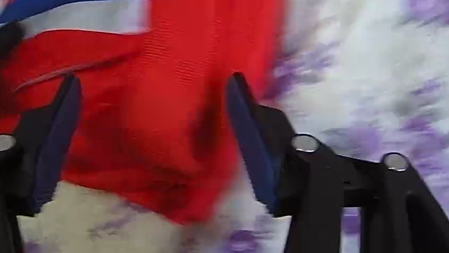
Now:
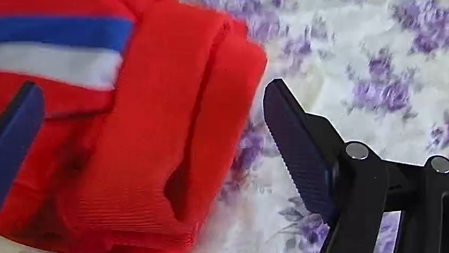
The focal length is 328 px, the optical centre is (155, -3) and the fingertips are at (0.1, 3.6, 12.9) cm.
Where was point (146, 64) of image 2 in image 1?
[164, 4]
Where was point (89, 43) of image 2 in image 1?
out of view
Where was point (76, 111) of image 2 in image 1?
[111, 58]
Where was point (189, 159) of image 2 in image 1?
[212, 92]
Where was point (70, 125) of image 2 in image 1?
[108, 69]
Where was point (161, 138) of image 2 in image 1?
[179, 78]
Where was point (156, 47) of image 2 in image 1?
out of view
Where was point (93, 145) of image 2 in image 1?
[124, 89]
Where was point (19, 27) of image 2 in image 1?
out of view
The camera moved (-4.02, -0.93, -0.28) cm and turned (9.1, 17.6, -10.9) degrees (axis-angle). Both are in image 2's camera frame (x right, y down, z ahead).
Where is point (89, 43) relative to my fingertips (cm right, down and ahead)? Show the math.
Match in image 1: out of view, so can't triangulate
Depth ≈ 14.6 cm
Right of the camera = (x - centre x) × depth / focal length = (89 - 155) × 14.6 / 328 = -2.9 cm
Down from the camera = (y - centre y) × depth / focal length = (43 - (-3)) × 14.6 / 328 = 2.0 cm
From the fingertips = (right, down, depth) - fingertips = (-2.9, 2.0, 14.6) - (0.1, 3.6, 12.9) = (-3.0, -1.6, 1.7) cm
Between the fingers? no
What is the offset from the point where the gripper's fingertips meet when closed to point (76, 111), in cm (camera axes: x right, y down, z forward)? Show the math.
Match in image 1: (111, 58)
Lens distortion: small
Corrected for the turn = (111, 58) rotated by (-9.1, -17.6, 10.9) degrees = (-22, 102)
Shift in x = -22 - 76 = -98 px
Pixels from centre = -22 - 155 = -177 px
Depth = (focal length × move right - pixels from centre × move ahead) / shift = (328 × (-4.02) - (-177) × (-0.28)) / (-98) = (-1318.56 - 49.56) / (-98) = -1368.12 / (-98) = 14.0 cm
Right of the camera ≈ -3.6 cm
Down from the camera ≈ 5.2 cm
From the fingertips = (right, down, depth) - fingertips = (-3.6, 5.2, 14.0) - (0.1, 3.6, 12.9) = (-3.7, 1.6, 1.1) cm
Between the fingers? maybe
